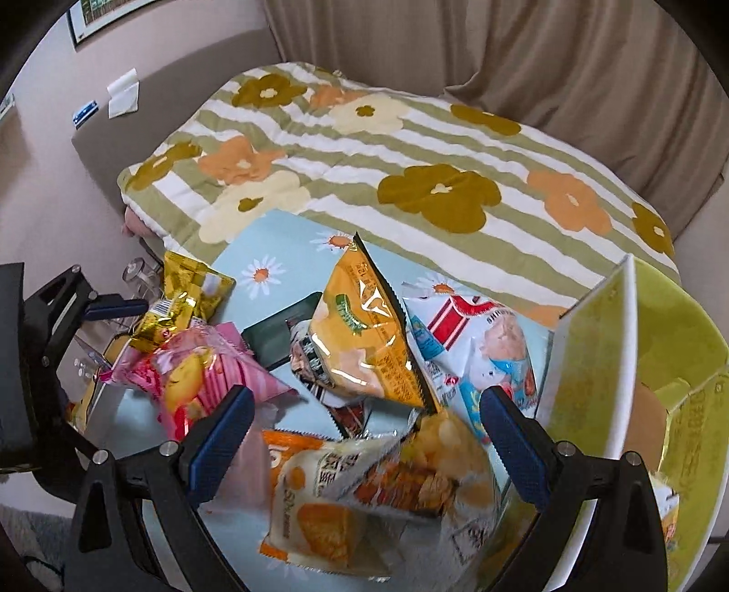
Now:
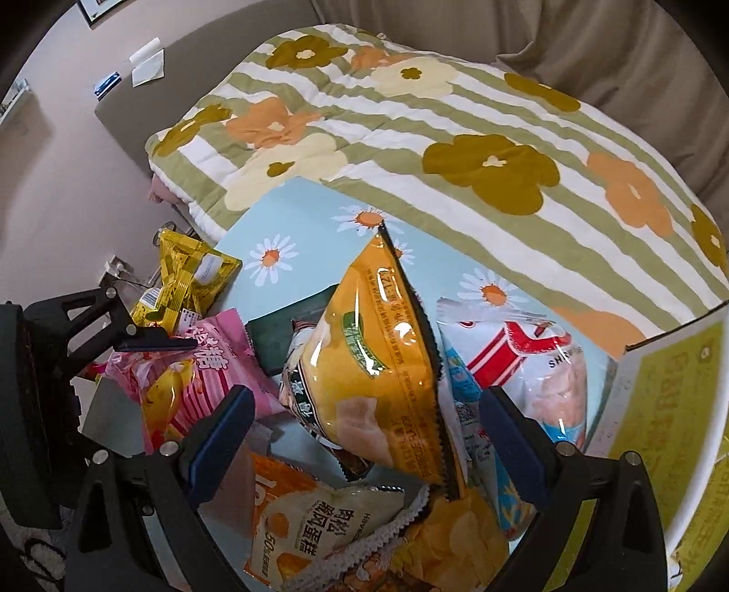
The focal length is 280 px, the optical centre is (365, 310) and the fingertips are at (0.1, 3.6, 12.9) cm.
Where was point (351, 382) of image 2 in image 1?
[346, 339]
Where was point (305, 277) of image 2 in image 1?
[292, 288]
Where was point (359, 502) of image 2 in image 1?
[361, 449]
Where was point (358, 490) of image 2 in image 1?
[358, 441]
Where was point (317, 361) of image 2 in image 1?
[321, 327]
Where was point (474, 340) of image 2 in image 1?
[429, 308]
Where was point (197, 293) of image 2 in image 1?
[202, 304]
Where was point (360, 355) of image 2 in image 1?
[350, 322]
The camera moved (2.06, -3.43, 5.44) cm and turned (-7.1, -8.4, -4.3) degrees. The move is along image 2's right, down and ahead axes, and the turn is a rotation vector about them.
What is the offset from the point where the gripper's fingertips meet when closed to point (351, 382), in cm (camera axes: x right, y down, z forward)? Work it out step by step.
Match in image 1: (346, 339)
Lens distortion: small
With the camera's turn undone = (346, 339) rotated by (7.1, 8.4, 4.3) degrees = (386, 304)
Shift in y = 304 - 382 = -78 px
Pixels from centre = 304 - 310 = -6 px
Depth = (focal length · move down - pixels from centre · move ahead) / shift = (280 · (-3.43) - (-6) · 5.44) / (-78) = (-960.4 - (-32.64)) / (-78) = -927.76 / (-78) = 11.9 cm
Right of the camera = (x - centre x) · depth / focal length = (351 - 365) · 11.9 / 280 = -0.6 cm
Down from the camera = (y - centre y) · depth / focal length = (382 - 310) · 11.9 / 280 = 3.1 cm
From the fingertips = (right, down, depth) - fingertips = (-0.6, 3.1, 11.9) - (0.1, 3.6, 12.9) = (-0.7, -0.5, -1.0) cm
Between the fingers? yes
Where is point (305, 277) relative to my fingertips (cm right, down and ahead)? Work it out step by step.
Match in image 1: (292, 288)
Lens distortion: small
With the camera's turn undone = (292, 288) rotated by (7.1, 8.4, 4.3) degrees = (337, 250)
Shift in x = 337 - 305 = 32 px
Pixels from centre = 337 - 365 = -28 px
Depth = (focal length · move right - pixels from centre · move ahead) / shift = (280 · 2.06 - (-28) · 5.44) / 32 = (576.8 - (-152.32)) / 32 = 729.12 / 32 = 22.8 cm
Right of the camera ≈ -5.0 cm
Down from the camera ≈ -2.8 cm
From the fingertips = (right, down, depth) - fingertips = (-5.0, -2.8, 22.8) - (0.1, 3.6, 12.9) = (-5.1, -6.4, 9.9) cm
Between the fingers? no
